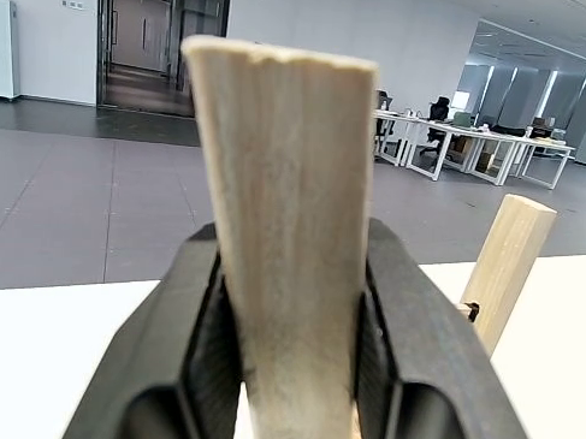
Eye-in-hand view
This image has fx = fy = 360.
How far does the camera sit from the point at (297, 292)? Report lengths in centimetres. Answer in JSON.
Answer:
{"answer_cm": 6.5}
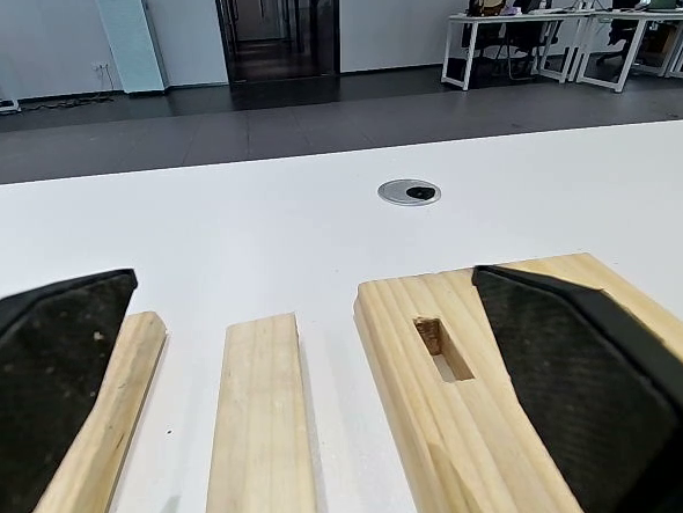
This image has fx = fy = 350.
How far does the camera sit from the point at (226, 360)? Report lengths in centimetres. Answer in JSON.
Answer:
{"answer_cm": 16.9}
